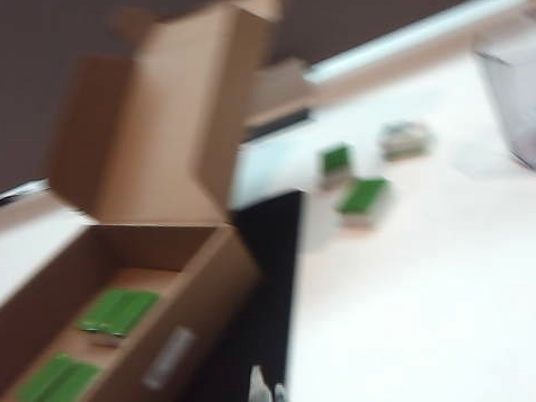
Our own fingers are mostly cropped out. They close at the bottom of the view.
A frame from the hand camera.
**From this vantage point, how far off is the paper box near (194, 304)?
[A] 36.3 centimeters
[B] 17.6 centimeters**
A

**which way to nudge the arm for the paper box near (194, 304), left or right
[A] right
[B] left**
B

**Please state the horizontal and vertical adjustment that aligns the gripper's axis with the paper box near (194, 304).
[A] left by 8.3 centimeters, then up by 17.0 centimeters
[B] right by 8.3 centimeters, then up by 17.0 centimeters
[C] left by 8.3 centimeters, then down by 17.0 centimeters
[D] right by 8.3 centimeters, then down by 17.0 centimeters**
C

